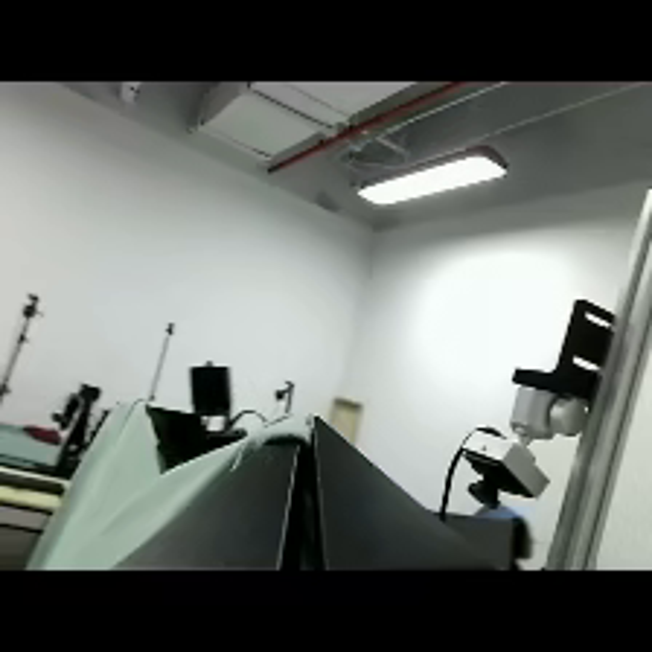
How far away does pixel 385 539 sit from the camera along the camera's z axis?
0.12 metres

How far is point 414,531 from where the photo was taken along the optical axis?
0.12 m

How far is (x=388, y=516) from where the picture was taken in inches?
4.70

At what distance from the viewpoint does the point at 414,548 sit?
4.38 inches

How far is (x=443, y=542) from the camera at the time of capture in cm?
11.2
